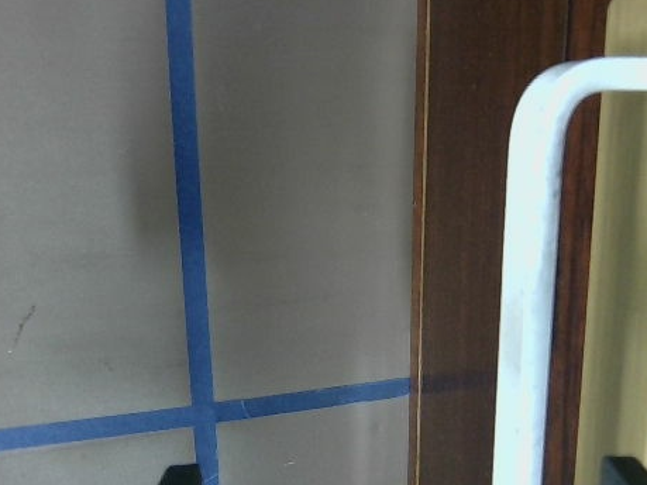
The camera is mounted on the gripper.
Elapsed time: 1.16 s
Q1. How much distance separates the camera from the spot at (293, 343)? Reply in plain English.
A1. 0.305 m.

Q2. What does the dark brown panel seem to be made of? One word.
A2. Wood

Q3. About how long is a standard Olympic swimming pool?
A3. A standard Olympic swimming pool is 50 metres long.

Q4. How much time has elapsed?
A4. 1.16 s

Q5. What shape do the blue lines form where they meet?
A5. A cross

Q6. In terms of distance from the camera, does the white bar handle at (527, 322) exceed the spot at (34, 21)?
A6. Nope

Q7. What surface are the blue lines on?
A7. The blue lines are on a flat, greyish surface.

